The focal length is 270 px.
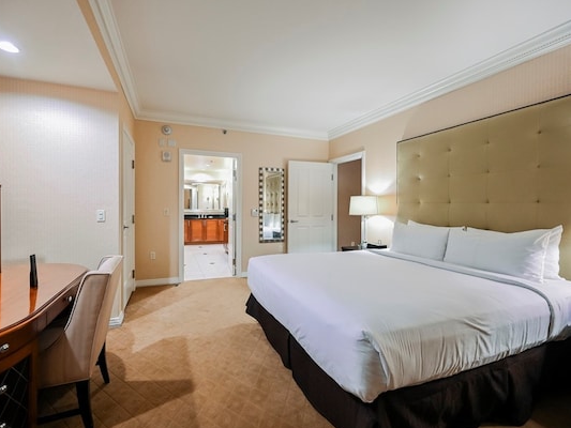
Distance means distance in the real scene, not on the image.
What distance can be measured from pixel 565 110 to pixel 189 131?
4291mm

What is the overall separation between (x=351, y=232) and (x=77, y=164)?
4906 mm

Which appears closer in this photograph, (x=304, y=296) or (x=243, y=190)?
(x=304, y=296)

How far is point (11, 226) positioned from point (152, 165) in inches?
77.4

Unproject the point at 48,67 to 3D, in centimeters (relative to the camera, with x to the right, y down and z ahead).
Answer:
(-191, -118, 209)

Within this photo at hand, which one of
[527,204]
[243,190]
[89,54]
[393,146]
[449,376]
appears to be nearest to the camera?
[449,376]

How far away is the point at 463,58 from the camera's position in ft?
8.54

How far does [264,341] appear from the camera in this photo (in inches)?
101

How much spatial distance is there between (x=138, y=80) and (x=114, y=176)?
1.21m

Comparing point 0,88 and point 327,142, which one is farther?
point 327,142

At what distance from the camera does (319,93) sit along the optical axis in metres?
3.41

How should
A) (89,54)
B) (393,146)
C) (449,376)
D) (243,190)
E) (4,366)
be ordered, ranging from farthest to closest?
(243,190)
(393,146)
(89,54)
(449,376)
(4,366)

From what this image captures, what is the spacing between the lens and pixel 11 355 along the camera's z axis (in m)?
1.07

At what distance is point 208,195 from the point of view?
10095 mm

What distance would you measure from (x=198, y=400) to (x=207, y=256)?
5.06m

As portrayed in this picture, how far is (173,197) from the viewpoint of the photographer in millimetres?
4200

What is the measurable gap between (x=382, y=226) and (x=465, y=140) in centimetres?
152

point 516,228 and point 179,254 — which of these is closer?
point 516,228

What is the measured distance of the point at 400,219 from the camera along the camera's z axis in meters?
3.59

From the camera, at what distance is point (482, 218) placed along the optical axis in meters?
2.73

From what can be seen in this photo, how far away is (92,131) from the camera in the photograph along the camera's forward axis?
2.53 metres

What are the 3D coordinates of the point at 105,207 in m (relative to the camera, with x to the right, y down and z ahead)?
(-1.78, -0.07, 2.60)

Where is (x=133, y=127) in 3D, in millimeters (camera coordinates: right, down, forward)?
(-2196, -1243, 3793)
